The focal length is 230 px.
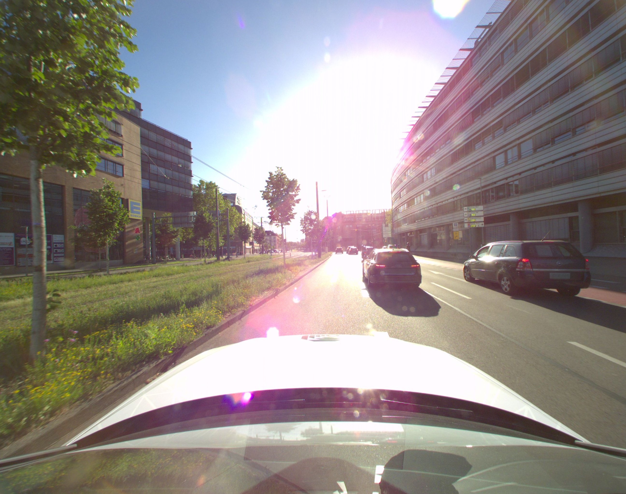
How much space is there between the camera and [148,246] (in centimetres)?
5357

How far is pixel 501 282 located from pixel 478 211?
20.0 metres

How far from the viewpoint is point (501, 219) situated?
25777 mm

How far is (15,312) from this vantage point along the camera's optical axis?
23.7ft

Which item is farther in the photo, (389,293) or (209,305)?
(389,293)

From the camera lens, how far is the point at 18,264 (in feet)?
82.9

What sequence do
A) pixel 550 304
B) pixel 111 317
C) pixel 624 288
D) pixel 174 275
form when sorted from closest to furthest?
1. pixel 111 317
2. pixel 550 304
3. pixel 624 288
4. pixel 174 275

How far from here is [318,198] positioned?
29.3m

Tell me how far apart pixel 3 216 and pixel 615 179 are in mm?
52632

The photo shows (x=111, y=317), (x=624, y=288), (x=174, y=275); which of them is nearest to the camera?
(x=111, y=317)

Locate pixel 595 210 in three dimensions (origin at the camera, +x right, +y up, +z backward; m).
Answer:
(20.18, 2.53, -17.00)

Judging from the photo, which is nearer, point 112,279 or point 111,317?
point 111,317

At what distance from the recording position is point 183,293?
7503 mm

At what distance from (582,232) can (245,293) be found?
24.3m

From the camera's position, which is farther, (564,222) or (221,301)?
(564,222)

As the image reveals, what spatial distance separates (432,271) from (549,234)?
15.6m

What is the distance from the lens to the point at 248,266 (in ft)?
76.8

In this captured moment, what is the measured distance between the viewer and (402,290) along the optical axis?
8.06 m

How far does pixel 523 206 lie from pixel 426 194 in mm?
19669

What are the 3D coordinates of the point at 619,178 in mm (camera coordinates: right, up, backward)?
(19104, 4175, -14810)

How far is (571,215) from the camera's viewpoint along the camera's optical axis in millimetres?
18646

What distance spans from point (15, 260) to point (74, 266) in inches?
203

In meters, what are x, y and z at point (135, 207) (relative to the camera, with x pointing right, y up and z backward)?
(-29.98, 6.26, -38.58)
